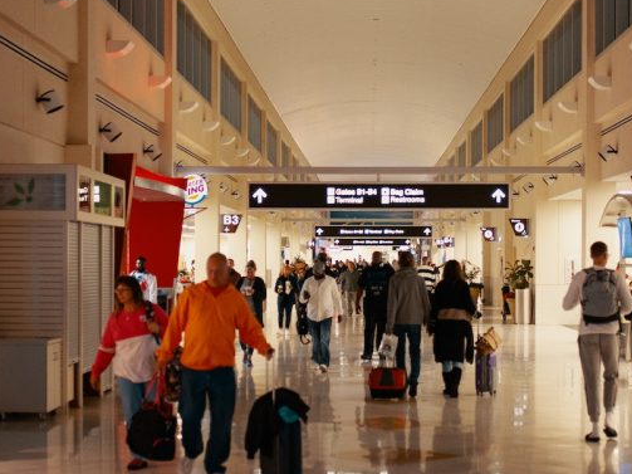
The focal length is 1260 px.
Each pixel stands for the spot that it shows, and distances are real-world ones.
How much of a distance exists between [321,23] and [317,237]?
41.9 metres

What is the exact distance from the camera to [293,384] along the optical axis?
642 inches

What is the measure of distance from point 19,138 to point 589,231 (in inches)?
512

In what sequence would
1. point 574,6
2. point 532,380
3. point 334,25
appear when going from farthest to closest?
point 334,25, point 574,6, point 532,380

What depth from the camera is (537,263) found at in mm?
32115

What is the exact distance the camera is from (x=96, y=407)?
47.1 feet

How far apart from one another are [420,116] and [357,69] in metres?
12.2

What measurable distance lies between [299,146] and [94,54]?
44649mm

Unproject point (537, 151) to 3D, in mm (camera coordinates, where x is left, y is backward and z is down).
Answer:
(-5760, -32516, -2222)

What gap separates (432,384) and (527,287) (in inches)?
614

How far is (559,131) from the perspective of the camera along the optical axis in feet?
92.7

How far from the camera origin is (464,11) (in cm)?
3079

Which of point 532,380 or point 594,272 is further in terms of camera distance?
point 532,380

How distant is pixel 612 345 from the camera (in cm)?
1091

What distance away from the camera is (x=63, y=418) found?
1331cm

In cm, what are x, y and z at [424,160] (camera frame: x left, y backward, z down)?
(-599, -6957, -425)

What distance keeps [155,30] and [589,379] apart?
14.0 metres

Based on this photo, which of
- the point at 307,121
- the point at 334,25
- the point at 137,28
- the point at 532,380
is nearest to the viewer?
the point at 532,380

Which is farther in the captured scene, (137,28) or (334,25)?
(334,25)

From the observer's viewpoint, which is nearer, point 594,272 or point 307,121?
point 594,272

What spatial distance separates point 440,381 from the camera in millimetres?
17102

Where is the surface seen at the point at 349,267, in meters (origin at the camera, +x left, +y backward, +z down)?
(-1.32, -48.37, 1.14)

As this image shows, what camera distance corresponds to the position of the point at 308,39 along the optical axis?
34.6 m
